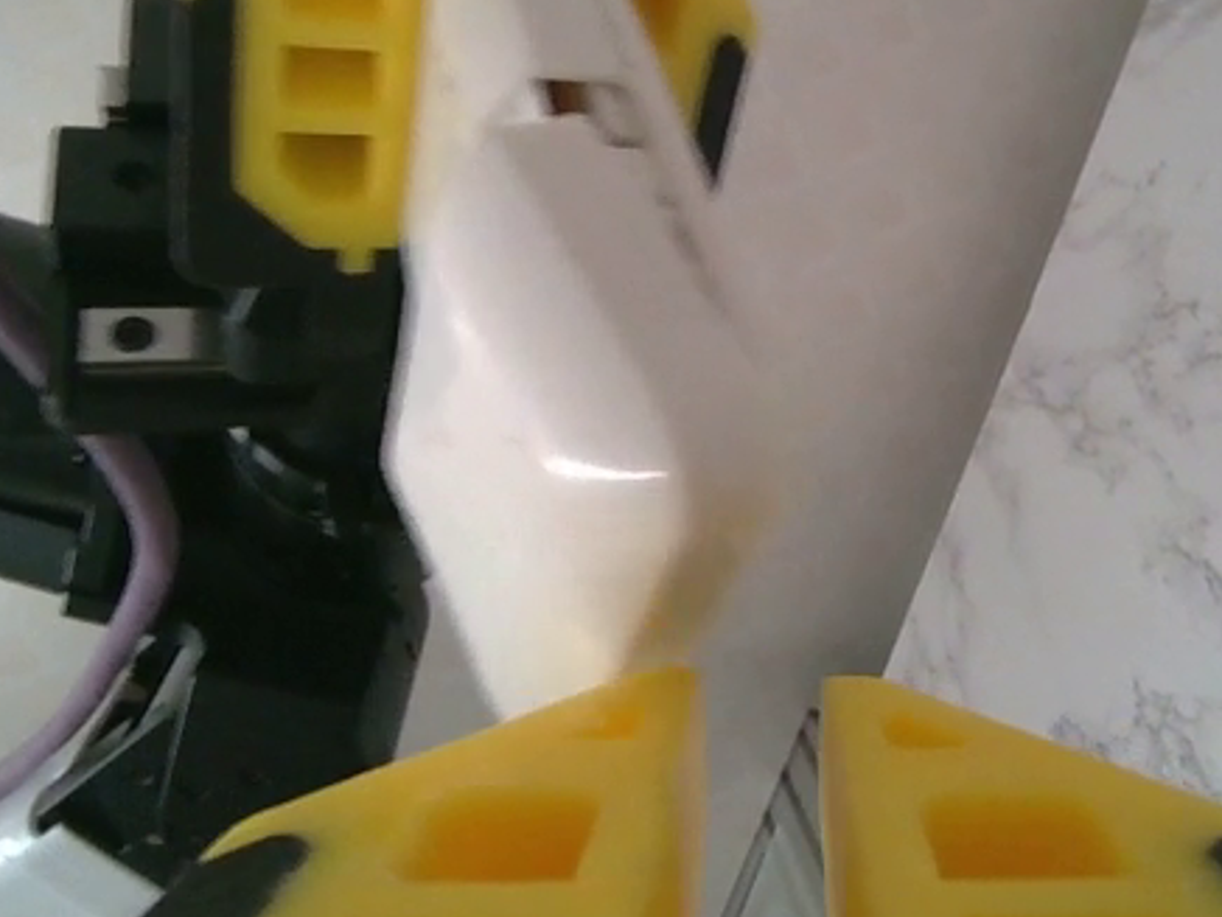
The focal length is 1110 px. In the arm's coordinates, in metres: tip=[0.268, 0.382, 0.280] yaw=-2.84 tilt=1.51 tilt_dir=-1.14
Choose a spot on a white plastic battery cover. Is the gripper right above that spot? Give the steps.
White plastic battery cover: pixel (578, 452)
Where the gripper would land: (763, 727)
Error right in the picture ≈ 0.019 m (measured in the arm's xy plane; from this camera angle, the point appears left of the landing spot)
Error up in the picture ≈ 0.004 m
Picture right, in the arm's axes = (cos(yaw), sin(yaw)) = (cos(-2.84), sin(-2.84)) = (-0.955, -0.297)
Picture up, in the arm's axes = (-sin(yaw), cos(yaw)) = (0.297, -0.955)
Move = error right × picture right + error up × picture up = 0.019 × (-0.955, -0.297) + 0.004 × (0.297, -0.955) = (-0.017, -0.009) m
New position = tip + move = (0.268, 0.382) + (-0.017, -0.009) = (0.251, 0.373) m
Length of the move = √((-0.017)² + (-0.009)²) = 0.019 m
Lined up (within 0.02 m)? 0.019 < 0.02, so yes
